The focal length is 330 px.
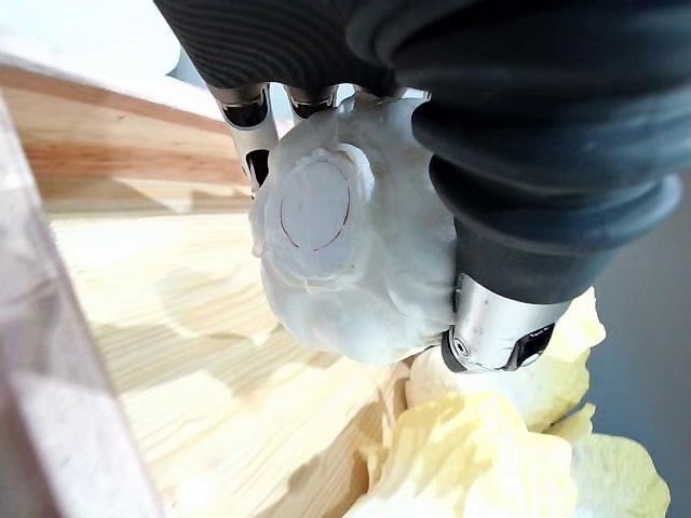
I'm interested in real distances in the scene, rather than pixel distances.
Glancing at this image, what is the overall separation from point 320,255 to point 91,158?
5.61 inches

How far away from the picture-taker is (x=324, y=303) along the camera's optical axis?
92 millimetres

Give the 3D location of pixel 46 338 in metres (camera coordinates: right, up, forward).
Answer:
(-0.080, -0.018, 0.085)

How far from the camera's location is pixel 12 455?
0.07 m

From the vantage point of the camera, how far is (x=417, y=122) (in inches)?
2.37

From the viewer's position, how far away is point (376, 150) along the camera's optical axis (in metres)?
0.09

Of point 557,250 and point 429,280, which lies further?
point 429,280

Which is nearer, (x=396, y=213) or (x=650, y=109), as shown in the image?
(x=650, y=109)

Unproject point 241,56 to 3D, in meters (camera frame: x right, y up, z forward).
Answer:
(-0.029, 0.054, 0.083)

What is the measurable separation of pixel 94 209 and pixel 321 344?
0.473 ft

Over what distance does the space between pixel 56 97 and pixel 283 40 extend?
10.1 cm

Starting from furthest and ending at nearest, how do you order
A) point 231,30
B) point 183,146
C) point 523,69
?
point 183,146 → point 231,30 → point 523,69

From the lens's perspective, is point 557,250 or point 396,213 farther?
point 396,213

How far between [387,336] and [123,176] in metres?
0.18

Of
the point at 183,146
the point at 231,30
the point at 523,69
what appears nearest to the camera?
the point at 523,69

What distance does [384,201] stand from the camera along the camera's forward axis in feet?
0.27

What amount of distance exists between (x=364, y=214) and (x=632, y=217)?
52 millimetres

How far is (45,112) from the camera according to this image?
120mm

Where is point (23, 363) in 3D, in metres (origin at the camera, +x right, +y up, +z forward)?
(-0.081, -0.023, 0.080)

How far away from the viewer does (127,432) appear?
9.4 centimetres

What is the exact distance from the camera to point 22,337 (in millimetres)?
81

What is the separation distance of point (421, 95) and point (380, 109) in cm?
1.7

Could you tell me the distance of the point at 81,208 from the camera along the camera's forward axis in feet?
0.52
